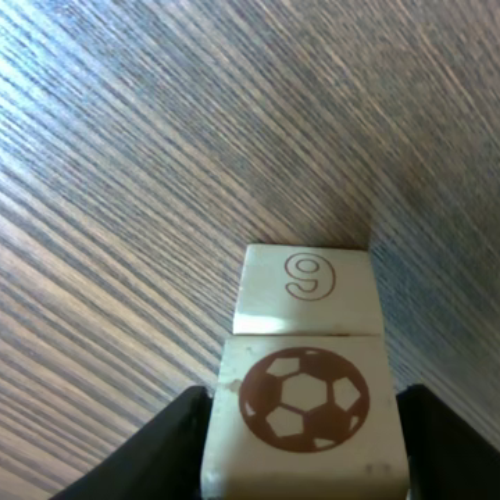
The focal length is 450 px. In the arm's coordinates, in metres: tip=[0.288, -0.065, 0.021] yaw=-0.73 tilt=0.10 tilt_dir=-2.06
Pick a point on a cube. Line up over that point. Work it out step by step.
Cube: pixel (304, 431)
Going straight down, the gripper lands at: (304, 307)
Offset right in the image ≈ 0.000 m
Offset up in the image ≈ 0.020 m, ignoring height (the point only appears below the landing spot because of the viewpoint)
Image right, in the arm's axes = (cos(yaw), sin(yaw)) = (cos(-0.73), sin(-0.73)) = (0.745, -0.667)
Image up, in the arm's axes = (-sin(yaw), cos(yaw)) = (0.667, 0.745)
Move = offset right × image right + offset up × image up = 0.000 × (0.745, -0.667) + 0.020 × (0.667, 0.745) = (0.013, 0.015) m
Target = tip + move = (0.288, -0.065) + (0.013, 0.015) = (0.301, -0.050) m
Distance to move = √(0.013² + 0.015²) = 0.01985 m
Lined up to begin with (within 0.02 m)? 0.01985 < 0.02, so yes
